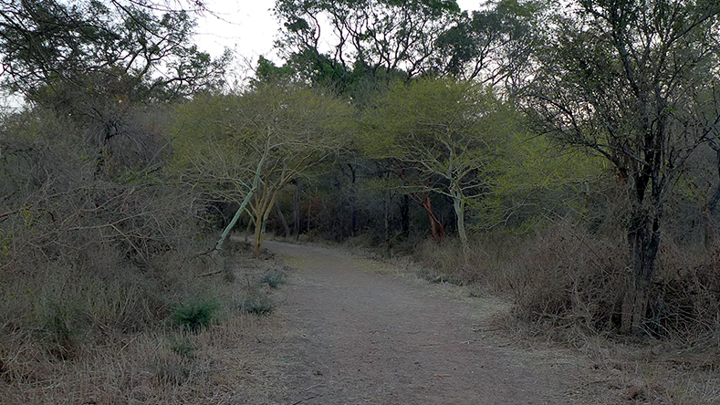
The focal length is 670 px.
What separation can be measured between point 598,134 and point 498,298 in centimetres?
484

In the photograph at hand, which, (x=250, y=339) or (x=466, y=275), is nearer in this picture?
(x=250, y=339)

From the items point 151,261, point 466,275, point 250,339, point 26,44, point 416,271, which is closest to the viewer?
point 26,44

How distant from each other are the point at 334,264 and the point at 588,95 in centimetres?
1504

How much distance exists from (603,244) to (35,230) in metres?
7.85

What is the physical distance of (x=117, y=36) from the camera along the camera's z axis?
4.93m

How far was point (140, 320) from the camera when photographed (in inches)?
330

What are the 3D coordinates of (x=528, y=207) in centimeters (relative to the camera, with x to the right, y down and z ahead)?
(483, 15, 1896)

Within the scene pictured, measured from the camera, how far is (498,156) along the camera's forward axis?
20.1m

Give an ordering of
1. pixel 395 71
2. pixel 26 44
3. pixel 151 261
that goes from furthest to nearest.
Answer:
pixel 395 71
pixel 151 261
pixel 26 44

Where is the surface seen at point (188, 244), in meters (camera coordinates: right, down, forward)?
(-2.93, 0.73, 11.51)

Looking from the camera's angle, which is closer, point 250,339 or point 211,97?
point 250,339

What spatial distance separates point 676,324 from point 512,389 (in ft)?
10.1

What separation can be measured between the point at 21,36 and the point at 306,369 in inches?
172

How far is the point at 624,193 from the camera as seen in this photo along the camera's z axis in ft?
29.2

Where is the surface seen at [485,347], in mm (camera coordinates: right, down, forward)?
(1625, 1886, 8598)

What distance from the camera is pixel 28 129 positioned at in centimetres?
1051

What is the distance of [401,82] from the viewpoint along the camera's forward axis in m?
25.3

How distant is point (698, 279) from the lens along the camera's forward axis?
27.6 feet

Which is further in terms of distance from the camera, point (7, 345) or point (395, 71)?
point (395, 71)

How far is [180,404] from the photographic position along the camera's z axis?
5641 millimetres

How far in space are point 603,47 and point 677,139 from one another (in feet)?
4.99

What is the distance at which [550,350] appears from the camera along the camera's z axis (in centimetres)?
827
